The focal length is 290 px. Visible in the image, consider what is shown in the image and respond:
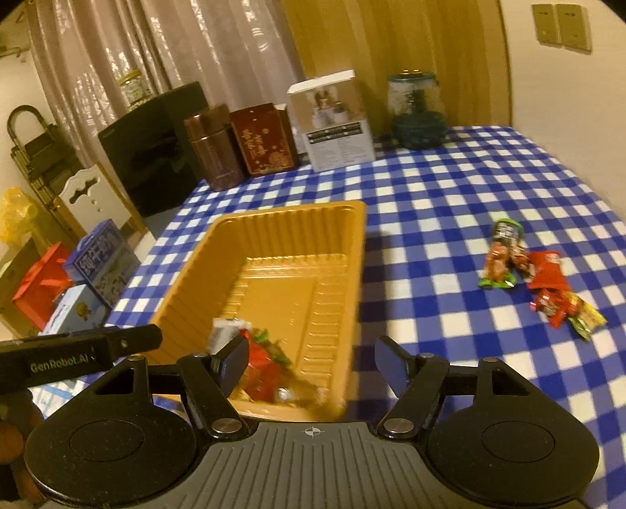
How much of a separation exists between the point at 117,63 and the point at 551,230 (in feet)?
6.826

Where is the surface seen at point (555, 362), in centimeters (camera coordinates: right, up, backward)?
(22.6, -8.5, -19.1)

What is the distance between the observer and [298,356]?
0.291 meters

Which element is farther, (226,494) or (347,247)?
(347,247)

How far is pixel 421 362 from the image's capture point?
91 mm

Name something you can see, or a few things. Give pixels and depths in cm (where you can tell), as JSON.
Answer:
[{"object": "red snack", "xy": [262, 371], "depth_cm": 24.2}, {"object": "pale packet", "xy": [225, 333]}]

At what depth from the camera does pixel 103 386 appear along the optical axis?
0.063 metres

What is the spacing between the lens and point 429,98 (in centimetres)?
48.1

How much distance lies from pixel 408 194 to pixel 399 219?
0.072 meters

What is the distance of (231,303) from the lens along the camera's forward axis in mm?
374

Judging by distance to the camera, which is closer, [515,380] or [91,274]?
[515,380]

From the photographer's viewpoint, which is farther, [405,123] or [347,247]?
[405,123]

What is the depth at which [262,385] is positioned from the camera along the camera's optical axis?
239 millimetres

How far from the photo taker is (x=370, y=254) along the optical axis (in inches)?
14.63

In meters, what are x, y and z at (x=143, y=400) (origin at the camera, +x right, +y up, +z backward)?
(-0.043, -0.033, -0.060)

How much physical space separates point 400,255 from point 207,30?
1564 millimetres

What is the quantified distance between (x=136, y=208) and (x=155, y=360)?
915 millimetres

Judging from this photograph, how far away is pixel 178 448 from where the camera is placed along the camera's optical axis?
4.7cm
